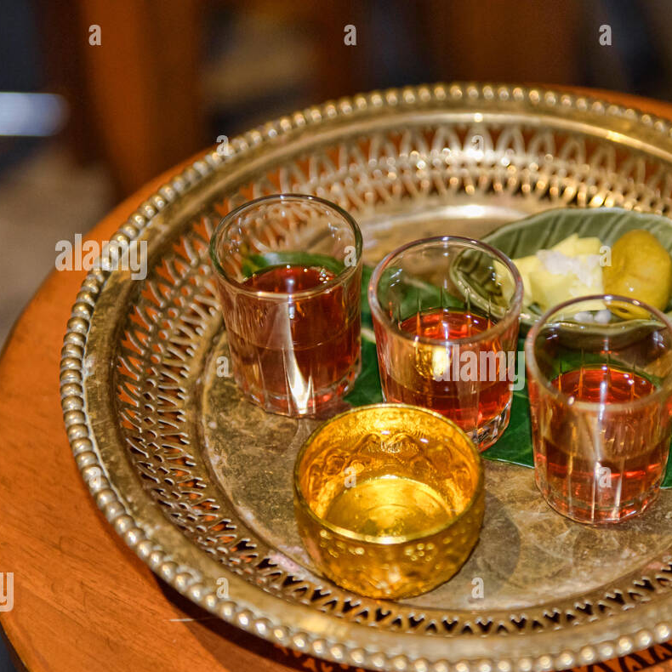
Side to side, the width of the yellow fruit at 640,269 is about 1.0 inches.
The embossed gold cup is roughly 2.3 inches across.
The 3D distance between the glass of amber liquid at 603,404 and the embossed gold cup at 390,499 comes to 3.0 inches.
The depth of the brass tray at 524,549 is 19.9 inches.
